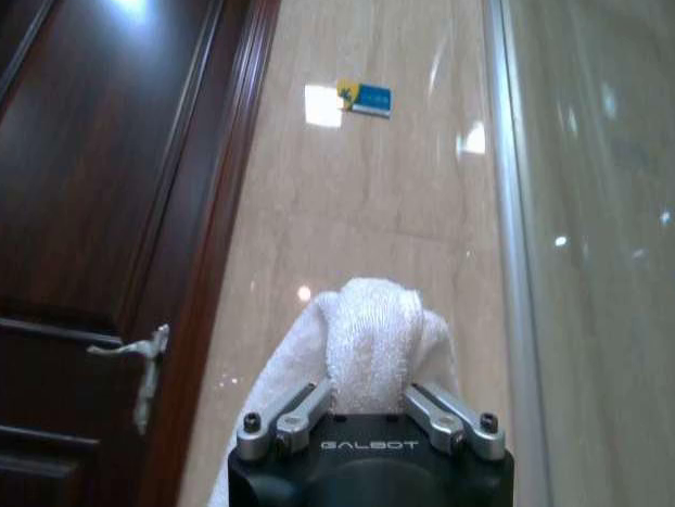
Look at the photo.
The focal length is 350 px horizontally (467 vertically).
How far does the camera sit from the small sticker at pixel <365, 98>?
approximately 85.3 cm
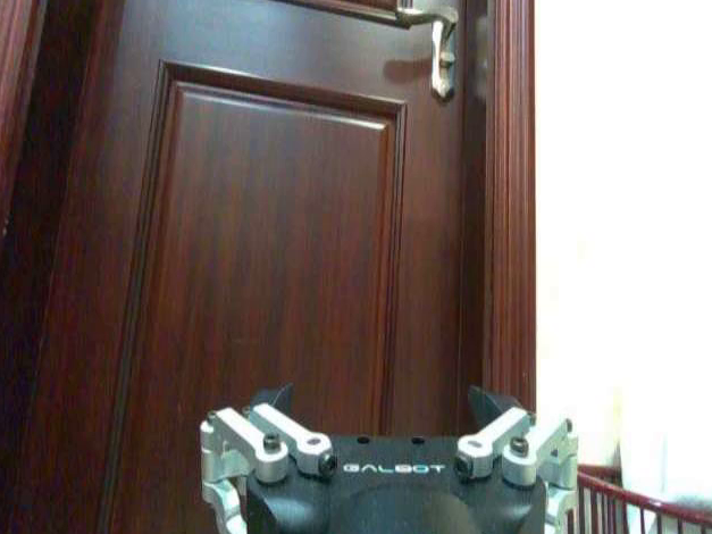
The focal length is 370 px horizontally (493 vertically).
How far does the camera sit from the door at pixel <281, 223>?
approximately 64.6 cm
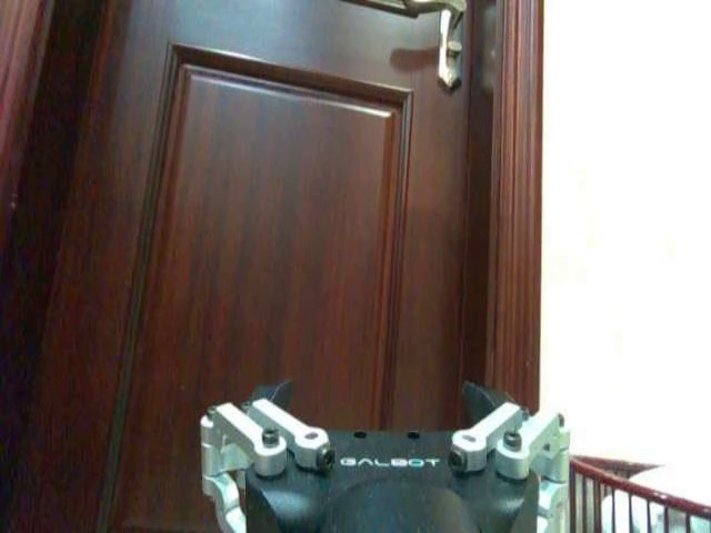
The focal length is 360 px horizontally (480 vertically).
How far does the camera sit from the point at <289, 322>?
approximately 60.7 cm
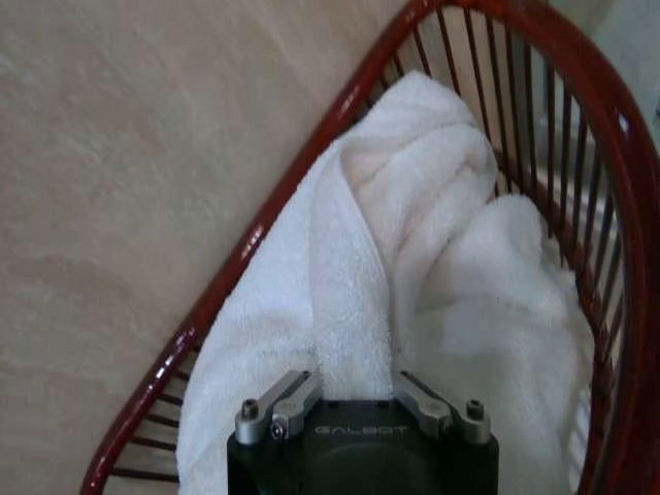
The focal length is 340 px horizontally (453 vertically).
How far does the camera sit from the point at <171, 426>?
approximately 27.7 cm
